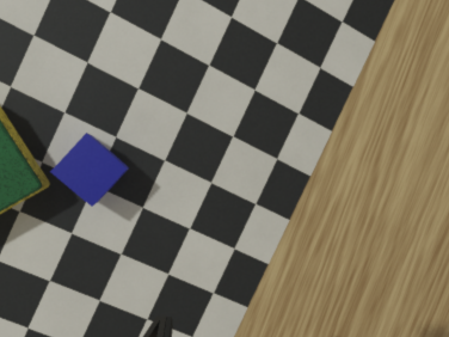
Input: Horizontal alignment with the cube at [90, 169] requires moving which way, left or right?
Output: left
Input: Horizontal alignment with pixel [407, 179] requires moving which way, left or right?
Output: right
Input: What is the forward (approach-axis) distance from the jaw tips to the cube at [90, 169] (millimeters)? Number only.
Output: 136
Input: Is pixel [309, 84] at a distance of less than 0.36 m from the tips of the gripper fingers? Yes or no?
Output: yes
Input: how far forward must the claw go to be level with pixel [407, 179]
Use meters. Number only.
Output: 0.192
